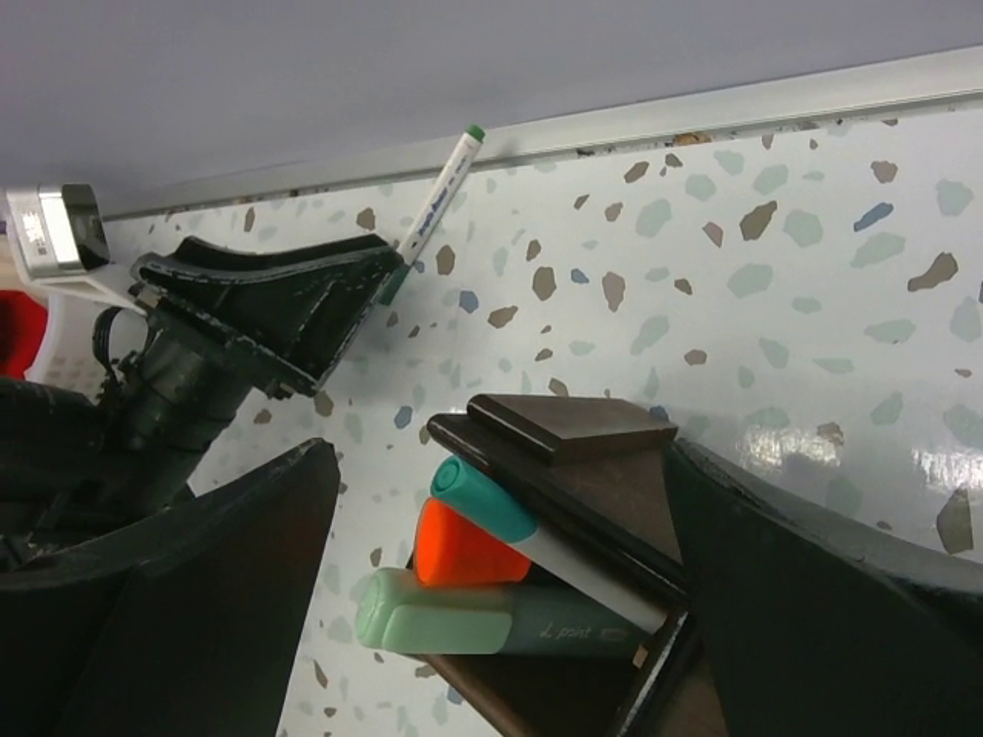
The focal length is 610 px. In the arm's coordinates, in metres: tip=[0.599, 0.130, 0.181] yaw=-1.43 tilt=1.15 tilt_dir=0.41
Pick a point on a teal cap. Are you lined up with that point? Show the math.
Teal cap: pixel (463, 487)
Going straight down, the gripper lands at: (541, 456)
Offset right in the picture ≈ -0.010 m
Offset up in the picture ≈ -0.010 m
Picture right, in the arm's axes = (cos(yaw), sin(yaw)) = (cos(-1.43), sin(-1.43)) = (0.140, -0.990)
Picture up, in the arm's axes = (-sin(yaw), cos(yaw)) = (0.990, 0.140)
Move = offset right × picture right + offset up × picture up = -0.010 × (0.140, -0.990) + (-0.010) × (0.990, 0.140) = (-0.011, 0.009) m
Target = tip + move = (0.599, 0.130) + (-0.011, 0.009) = (0.588, 0.139) m
Distance to move = √((-0.011)² + 0.009²) = 0.014 m
Lined up (within 0.02 m)? 0.014 < 0.02, so yes
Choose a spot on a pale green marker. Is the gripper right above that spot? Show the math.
Pale green marker: pixel (404, 618)
Going straight down, the gripper lands at: (541, 456)
Offset right in the picture ≈ -0.036 m
Offset up in the picture ≈ -0.044 m
Picture right, in the arm's axes = (cos(yaw), sin(yaw)) = (cos(-1.43), sin(-1.43)) = (0.140, -0.990)
Picture up, in the arm's axes = (-sin(yaw), cos(yaw)) = (0.990, 0.140)
Move = offset right × picture right + offset up × picture up = -0.036 × (0.140, -0.990) + (-0.044) × (0.990, 0.140) = (-0.049, 0.029) m
Target = tip + move = (0.599, 0.130) + (-0.049, 0.029) = (0.550, 0.159) m
Distance to move = √((-0.049)² + 0.029²) = 0.057 m
Lined up (within 0.02 m)? 0.057 ≥ 0.02, so no
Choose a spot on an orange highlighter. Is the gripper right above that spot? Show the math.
Orange highlighter: pixel (455, 553)
Going straight down, the gripper lands at: (541, 456)
Offset right in the picture ≈ -0.024 m
Offset up in the picture ≈ -0.027 m
Picture right, in the arm's axes = (cos(yaw), sin(yaw)) = (cos(-1.43), sin(-1.43)) = (0.140, -0.990)
Picture up, in the arm's axes = (-sin(yaw), cos(yaw)) = (0.990, 0.140)
Move = offset right × picture right + offset up × picture up = -0.024 × (0.140, -0.990) + (-0.027) × (0.990, 0.140) = (-0.030, 0.020) m
Target = tip + move = (0.599, 0.130) + (-0.030, 0.020) = (0.569, 0.150) m
Distance to move = √((-0.030)² + 0.020²) = 0.036 m
Lined up (within 0.02 m)? 0.036 ≥ 0.02, so no
